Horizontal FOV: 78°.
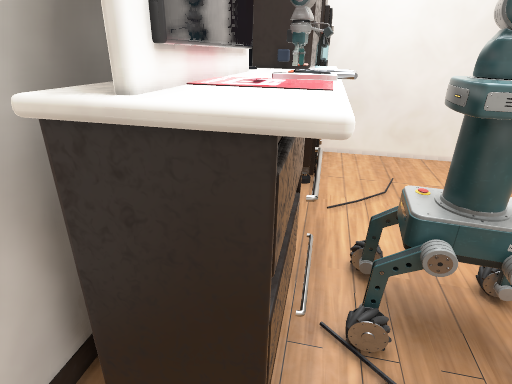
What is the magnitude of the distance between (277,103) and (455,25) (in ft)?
9.35

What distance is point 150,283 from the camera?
67.8 cm

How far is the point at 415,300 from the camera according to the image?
1264 mm

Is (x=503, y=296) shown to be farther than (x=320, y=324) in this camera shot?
Yes

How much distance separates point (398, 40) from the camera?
2663 mm

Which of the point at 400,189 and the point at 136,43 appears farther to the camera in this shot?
the point at 400,189

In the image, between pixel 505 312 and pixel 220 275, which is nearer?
pixel 220 275

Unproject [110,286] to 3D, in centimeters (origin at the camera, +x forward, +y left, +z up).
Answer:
(70.8, 32.3, -21.0)

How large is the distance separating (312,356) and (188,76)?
0.91 m

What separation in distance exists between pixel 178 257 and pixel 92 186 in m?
0.21

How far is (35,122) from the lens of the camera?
710mm

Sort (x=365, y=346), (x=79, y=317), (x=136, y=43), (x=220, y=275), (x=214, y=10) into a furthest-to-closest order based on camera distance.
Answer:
1. (x=365, y=346)
2. (x=79, y=317)
3. (x=214, y=10)
4. (x=220, y=275)
5. (x=136, y=43)

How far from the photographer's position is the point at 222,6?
0.81 m

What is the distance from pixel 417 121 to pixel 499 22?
2.22m

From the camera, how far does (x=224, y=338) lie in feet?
2.28

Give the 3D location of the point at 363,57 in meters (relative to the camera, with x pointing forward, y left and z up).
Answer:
(2.767, -0.933, 1.168)

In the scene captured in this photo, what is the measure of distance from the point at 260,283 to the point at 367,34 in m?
2.73

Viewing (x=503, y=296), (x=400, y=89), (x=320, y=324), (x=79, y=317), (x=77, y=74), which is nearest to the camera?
(x=77, y=74)

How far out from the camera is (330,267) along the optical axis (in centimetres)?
144.8

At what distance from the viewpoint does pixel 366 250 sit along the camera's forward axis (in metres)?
1.32

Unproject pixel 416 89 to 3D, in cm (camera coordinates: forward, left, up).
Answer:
(277.5, -139.8, 89.3)

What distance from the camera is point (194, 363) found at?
74.9cm

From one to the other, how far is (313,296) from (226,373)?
612 mm
